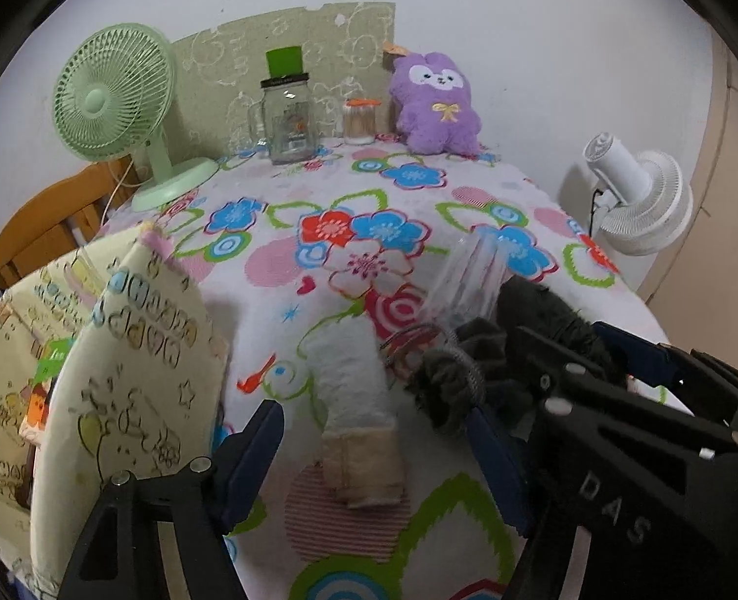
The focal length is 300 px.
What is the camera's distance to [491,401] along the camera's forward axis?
0.12 metres

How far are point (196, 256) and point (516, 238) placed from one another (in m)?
0.31

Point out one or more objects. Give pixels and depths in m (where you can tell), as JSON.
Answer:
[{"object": "green fan", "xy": [116, 106]}, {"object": "yellow patterned fabric bag", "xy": [101, 375]}, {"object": "flowered tablecloth", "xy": [321, 238], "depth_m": 0.261}]

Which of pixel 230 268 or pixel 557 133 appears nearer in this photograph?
pixel 230 268

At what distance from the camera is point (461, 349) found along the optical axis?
0.421 feet

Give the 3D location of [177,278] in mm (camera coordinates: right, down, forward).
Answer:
(-89, -12, 121)

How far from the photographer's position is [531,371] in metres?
0.10

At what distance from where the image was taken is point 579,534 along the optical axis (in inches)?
3.42

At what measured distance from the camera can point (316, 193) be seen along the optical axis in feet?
1.08

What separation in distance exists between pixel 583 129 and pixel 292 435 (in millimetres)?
834

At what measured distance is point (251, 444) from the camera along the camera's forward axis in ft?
0.26

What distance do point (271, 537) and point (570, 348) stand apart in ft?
0.55

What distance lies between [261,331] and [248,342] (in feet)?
0.04

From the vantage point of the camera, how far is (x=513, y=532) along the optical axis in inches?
3.78

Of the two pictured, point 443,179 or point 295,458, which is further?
point 443,179

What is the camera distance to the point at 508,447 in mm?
73

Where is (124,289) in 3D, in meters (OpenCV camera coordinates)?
(-0.089, -0.006, 0.083)

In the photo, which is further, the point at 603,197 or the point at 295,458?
the point at 603,197
